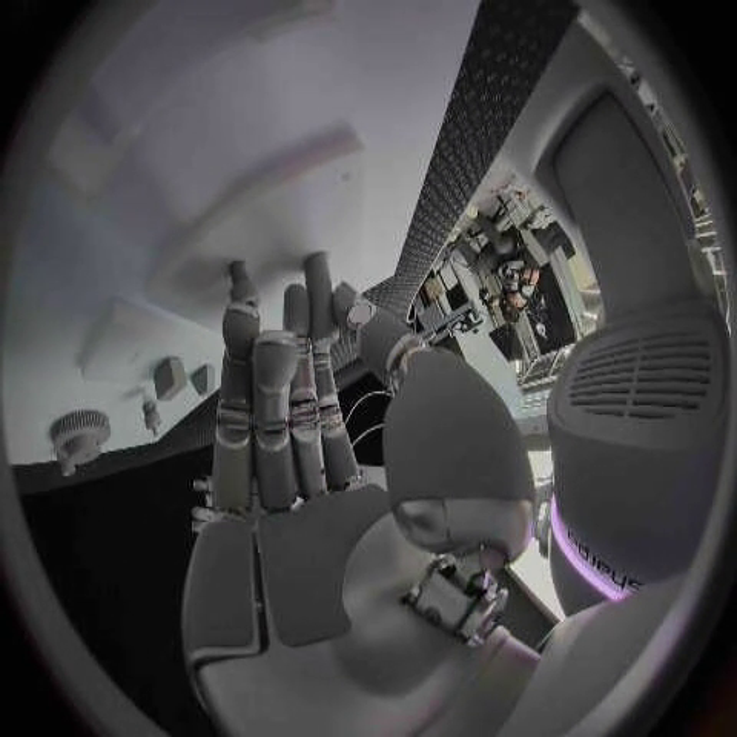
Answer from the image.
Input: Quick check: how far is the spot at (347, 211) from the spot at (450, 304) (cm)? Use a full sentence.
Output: distance from the spot at (347, 211) to the spot at (450, 304) is roughly 153.9 cm
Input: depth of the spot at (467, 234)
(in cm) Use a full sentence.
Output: Looking through the camera, the spot at (467, 234) is about 207.0 cm away.
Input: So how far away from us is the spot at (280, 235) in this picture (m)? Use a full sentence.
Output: The camera is separated from the spot at (280, 235) by 0.095 m.
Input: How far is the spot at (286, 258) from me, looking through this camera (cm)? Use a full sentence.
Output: In camera coordinates, the spot at (286, 258) has a depth of 11.2 cm.
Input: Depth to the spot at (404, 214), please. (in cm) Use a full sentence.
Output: From the lens, the spot at (404, 214) is about 14.1 cm away.
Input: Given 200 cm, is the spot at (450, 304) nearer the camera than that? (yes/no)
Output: Yes.
